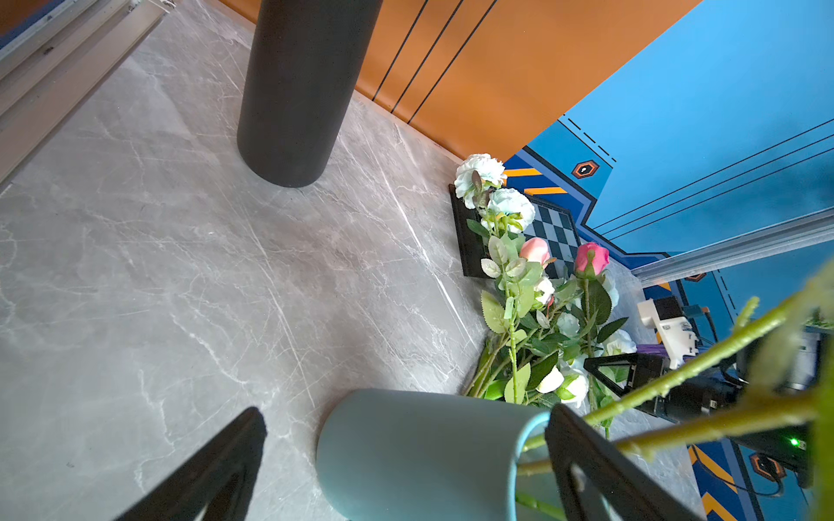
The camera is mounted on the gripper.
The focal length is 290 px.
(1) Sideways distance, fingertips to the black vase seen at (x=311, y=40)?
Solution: Left 7.1 cm.
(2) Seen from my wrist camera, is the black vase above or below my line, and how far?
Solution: Up 12.3 cm.
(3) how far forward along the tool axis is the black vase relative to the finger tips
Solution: About 19.4 cm.
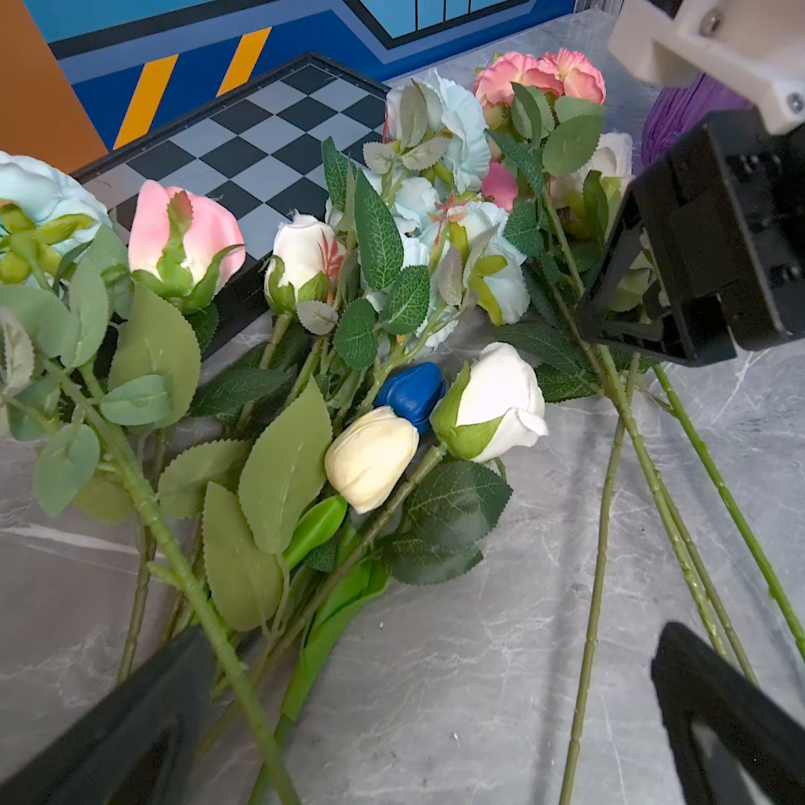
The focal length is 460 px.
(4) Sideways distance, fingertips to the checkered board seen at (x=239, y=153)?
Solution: Left 14.2 cm.
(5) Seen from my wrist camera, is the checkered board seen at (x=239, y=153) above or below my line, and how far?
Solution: Up 8.2 cm.
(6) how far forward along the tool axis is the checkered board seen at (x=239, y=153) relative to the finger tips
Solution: About 30.4 cm.
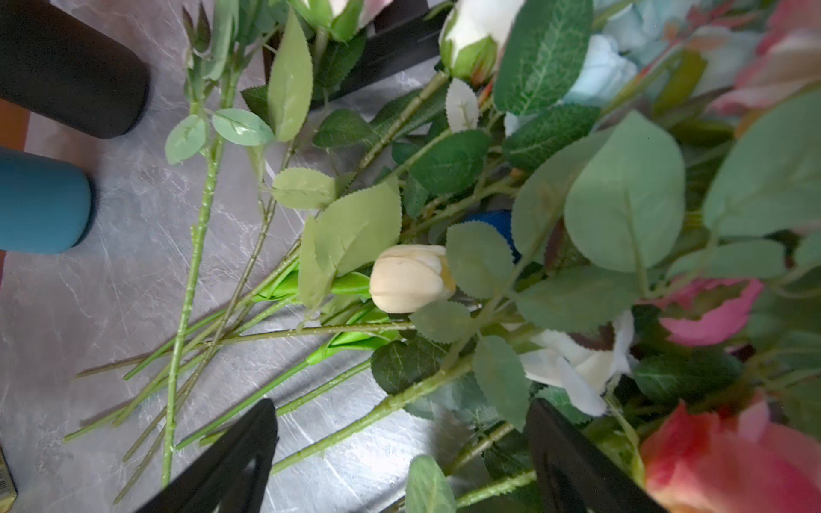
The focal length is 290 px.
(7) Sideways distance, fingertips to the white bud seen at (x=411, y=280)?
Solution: Right 0.4 cm.
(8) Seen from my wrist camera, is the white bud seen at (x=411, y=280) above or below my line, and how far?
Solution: Up 1.3 cm.
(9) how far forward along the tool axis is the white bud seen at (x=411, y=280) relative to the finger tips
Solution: About 5.7 cm.
